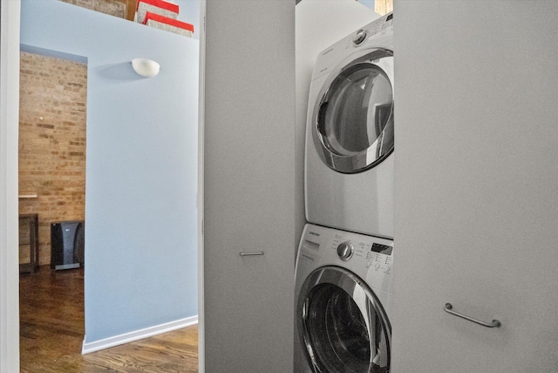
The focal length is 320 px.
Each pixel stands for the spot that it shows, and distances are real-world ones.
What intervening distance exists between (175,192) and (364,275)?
6.10 ft

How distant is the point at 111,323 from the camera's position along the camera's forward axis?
233 cm

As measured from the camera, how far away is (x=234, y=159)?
4.74 feet

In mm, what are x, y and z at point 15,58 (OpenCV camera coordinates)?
(-828, -400, 1015)

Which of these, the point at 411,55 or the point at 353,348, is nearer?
the point at 411,55

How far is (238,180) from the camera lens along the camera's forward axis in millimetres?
1450

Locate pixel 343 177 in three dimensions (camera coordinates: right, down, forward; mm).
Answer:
(292, -39, 1453)

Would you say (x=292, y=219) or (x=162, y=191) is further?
(x=162, y=191)

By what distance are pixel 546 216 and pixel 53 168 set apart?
17.6ft

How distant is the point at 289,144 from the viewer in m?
1.56

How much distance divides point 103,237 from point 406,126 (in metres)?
2.21

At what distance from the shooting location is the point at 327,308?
1.48 meters

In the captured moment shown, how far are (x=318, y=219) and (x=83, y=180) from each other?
4.44m

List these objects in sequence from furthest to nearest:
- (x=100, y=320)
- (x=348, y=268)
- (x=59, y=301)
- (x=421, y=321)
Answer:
(x=59, y=301) → (x=100, y=320) → (x=348, y=268) → (x=421, y=321)

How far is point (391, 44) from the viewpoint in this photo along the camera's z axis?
126 cm

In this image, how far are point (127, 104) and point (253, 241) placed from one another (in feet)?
5.34

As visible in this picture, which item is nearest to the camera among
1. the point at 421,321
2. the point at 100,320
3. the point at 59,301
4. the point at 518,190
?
the point at 518,190

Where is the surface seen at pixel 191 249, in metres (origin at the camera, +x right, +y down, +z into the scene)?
(-0.74, 0.53, 2.73)

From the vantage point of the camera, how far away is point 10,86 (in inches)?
39.2

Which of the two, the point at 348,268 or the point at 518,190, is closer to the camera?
the point at 518,190

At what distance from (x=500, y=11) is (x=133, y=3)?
3268 millimetres

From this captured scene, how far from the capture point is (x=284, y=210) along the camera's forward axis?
1.55m

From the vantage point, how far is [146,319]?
2498mm
